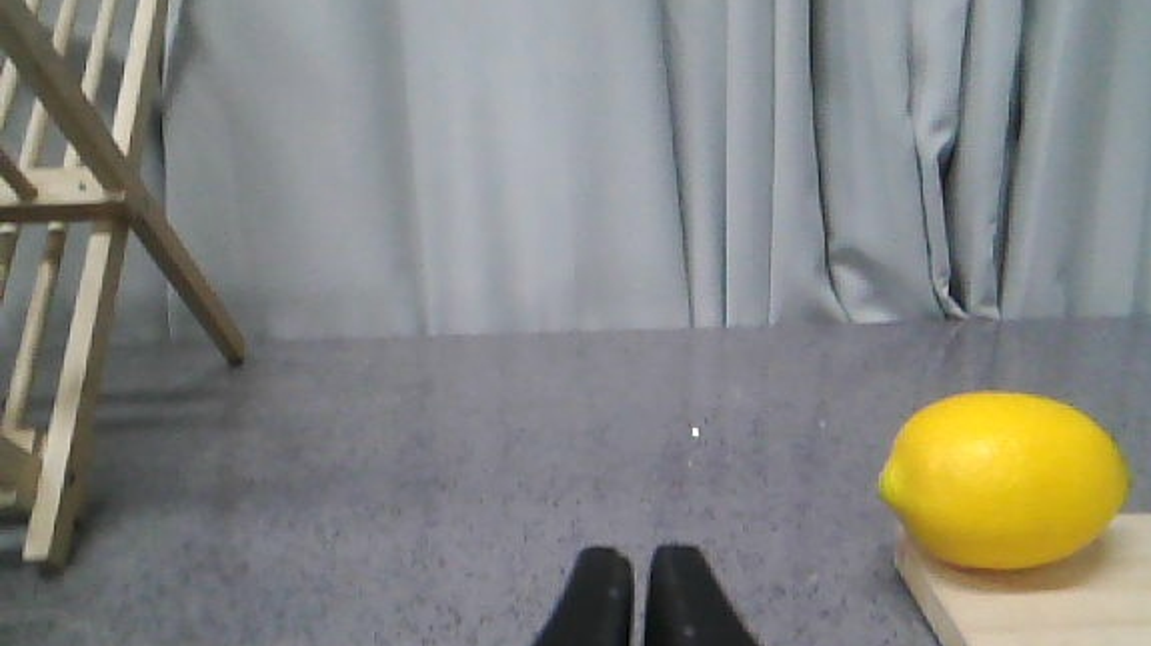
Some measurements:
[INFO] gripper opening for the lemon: 3.4 in.
